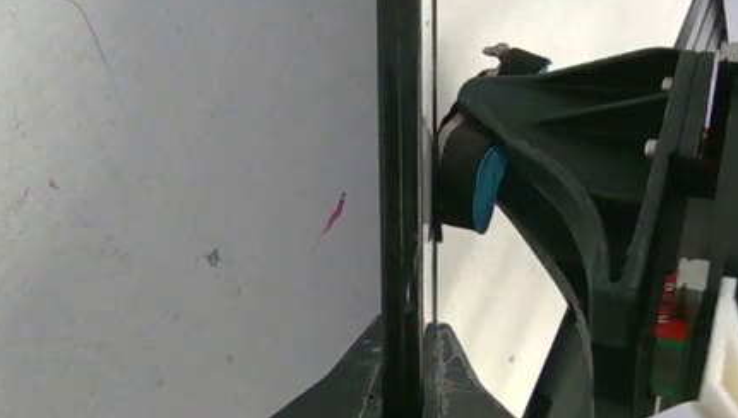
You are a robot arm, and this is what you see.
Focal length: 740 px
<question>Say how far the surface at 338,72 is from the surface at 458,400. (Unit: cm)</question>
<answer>18.0 cm.</answer>
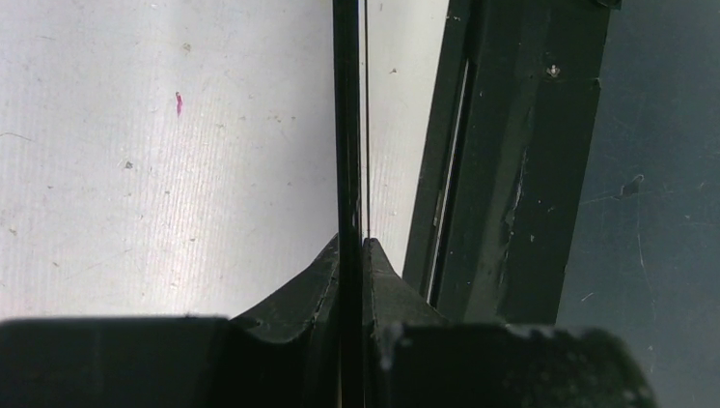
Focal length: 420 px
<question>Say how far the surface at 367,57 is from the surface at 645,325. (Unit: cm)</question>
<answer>41.2 cm.</answer>
